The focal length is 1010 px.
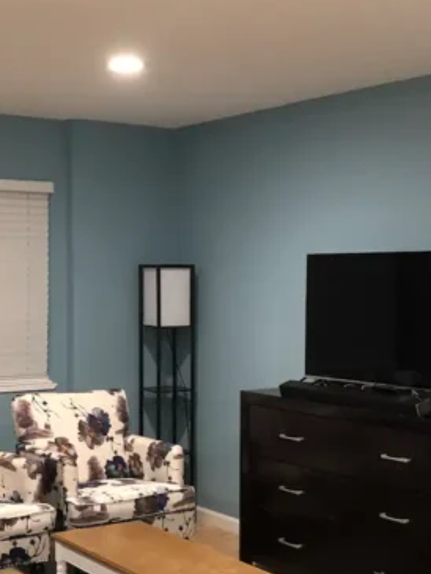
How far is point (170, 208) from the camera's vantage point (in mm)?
6630

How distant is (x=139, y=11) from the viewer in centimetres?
374

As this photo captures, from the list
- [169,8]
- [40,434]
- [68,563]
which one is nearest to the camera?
[169,8]

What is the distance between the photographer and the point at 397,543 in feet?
14.4

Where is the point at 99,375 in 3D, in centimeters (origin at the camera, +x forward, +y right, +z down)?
(632, -73, 55)

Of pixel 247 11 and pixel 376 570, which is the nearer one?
pixel 247 11

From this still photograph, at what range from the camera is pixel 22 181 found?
6030 mm

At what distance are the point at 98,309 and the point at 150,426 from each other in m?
0.87

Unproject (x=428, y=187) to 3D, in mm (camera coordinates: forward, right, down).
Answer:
(4905, 1015, -469)

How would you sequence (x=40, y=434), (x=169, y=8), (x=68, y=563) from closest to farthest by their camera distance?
(x=169, y=8) < (x=68, y=563) < (x=40, y=434)

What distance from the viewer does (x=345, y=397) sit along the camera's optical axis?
4.74 metres

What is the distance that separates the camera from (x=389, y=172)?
5.12 m

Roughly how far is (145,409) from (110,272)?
928 millimetres

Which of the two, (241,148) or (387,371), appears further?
(241,148)

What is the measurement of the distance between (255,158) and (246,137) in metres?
0.16

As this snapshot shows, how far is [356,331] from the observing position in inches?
196

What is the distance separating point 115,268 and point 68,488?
1876 mm

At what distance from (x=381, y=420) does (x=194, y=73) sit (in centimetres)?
183

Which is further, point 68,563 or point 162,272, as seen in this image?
point 162,272

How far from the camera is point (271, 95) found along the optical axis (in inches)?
214

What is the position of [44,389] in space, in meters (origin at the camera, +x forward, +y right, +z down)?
(6.20, -1.05, 0.63)

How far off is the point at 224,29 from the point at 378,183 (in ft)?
4.94

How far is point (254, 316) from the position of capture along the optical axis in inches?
238
